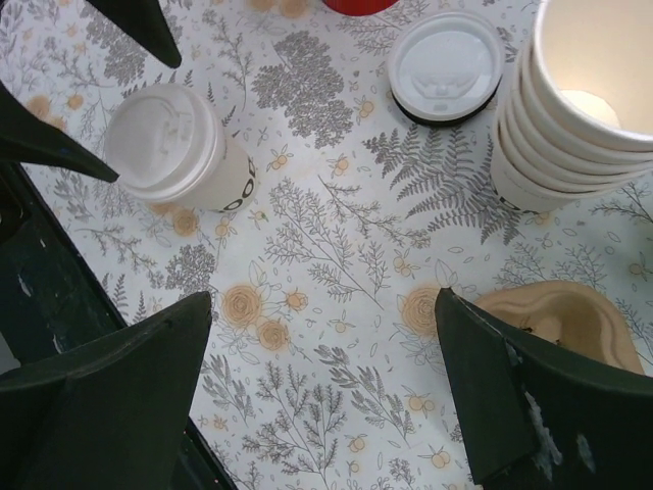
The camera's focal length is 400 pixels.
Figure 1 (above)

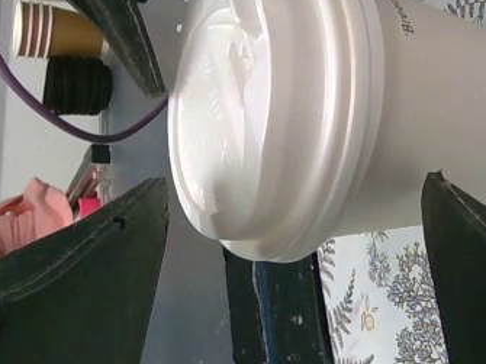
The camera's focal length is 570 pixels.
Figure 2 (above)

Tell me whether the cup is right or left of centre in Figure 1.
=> left
